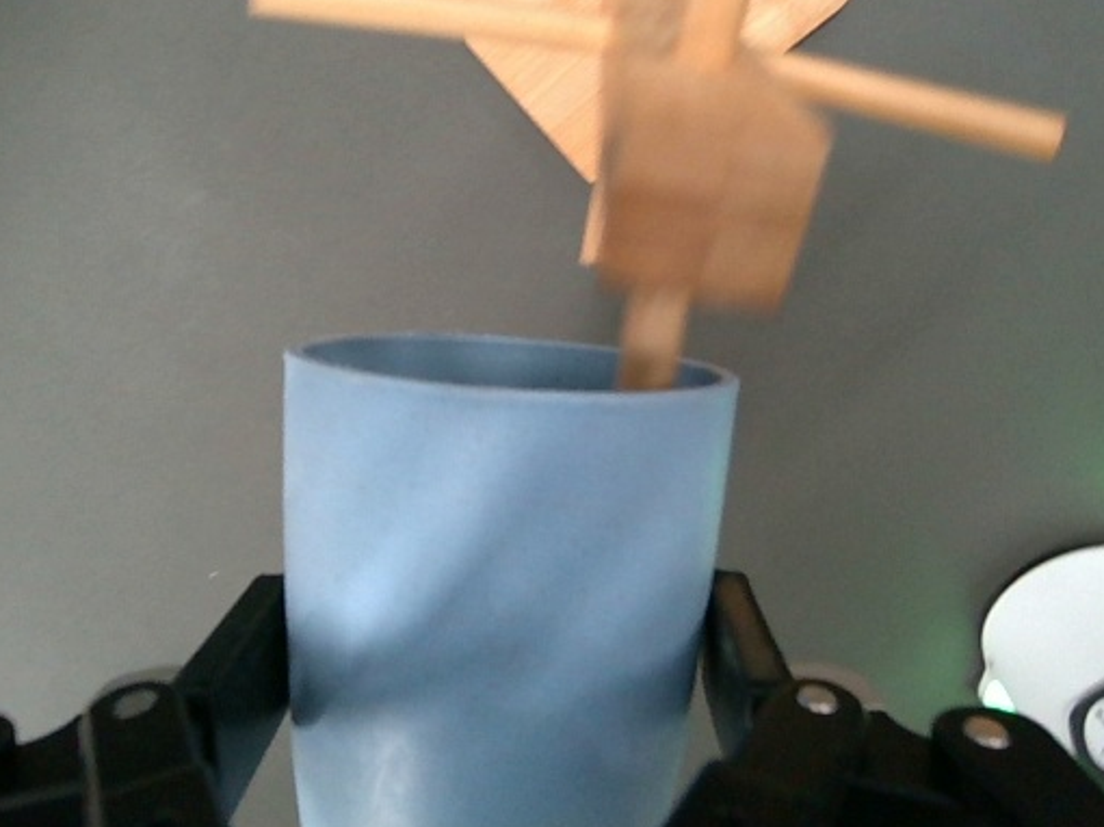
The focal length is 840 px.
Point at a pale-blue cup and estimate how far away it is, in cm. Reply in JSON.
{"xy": [501, 520], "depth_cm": 10.9}
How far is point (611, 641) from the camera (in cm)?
11.8
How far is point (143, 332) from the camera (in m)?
0.523
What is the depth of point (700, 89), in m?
0.131
